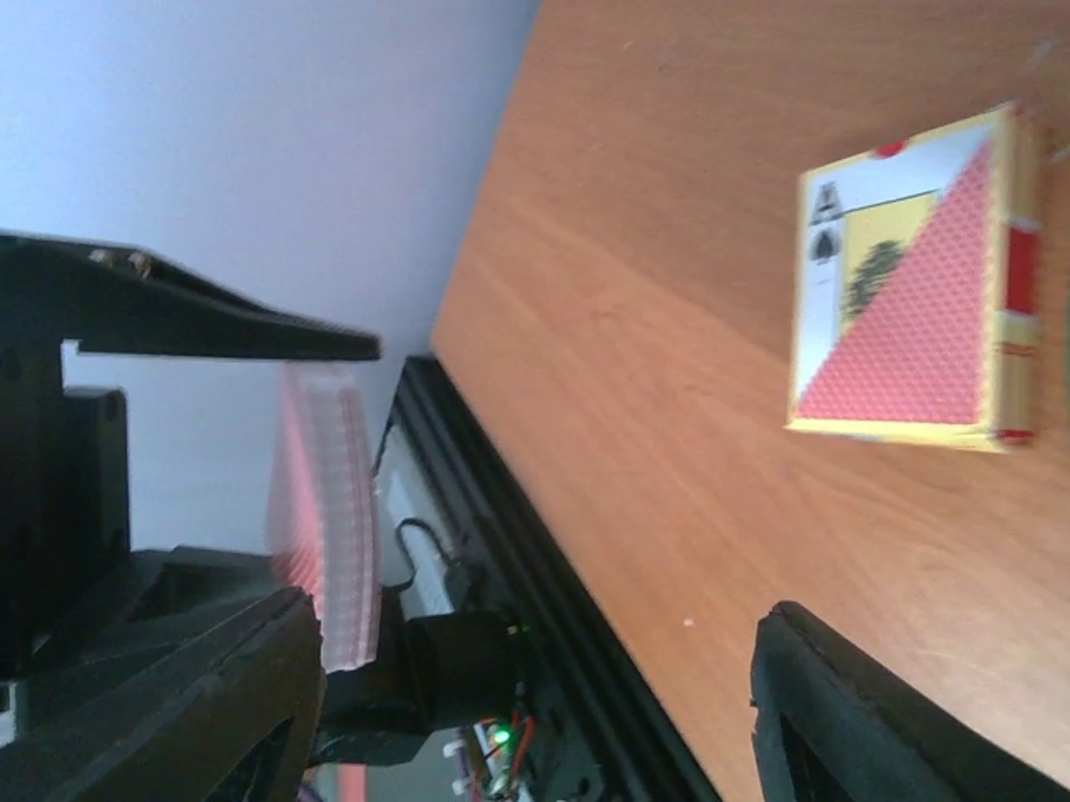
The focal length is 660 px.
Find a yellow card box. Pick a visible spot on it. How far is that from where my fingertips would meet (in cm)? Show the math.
Where the fingertips would meet: pixel (543, 631), depth: about 9.5 cm
Yellow card box: pixel (915, 271), depth: about 19.2 cm
Ahead = object depth - fingertip depth = 19.2 - 9.5 = 9.7 cm
Right of the fingertips: about 11.1 cm
Down from the fingertips: about -7.2 cm
Total distance = sqrt(ahead^2 + right^2 + down^2) = sqrt(9.7^2 + 11.1^2 + (-7.2)^2) = 16.4 cm
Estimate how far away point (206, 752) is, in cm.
6.4
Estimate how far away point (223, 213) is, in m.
0.477
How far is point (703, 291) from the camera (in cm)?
29.2
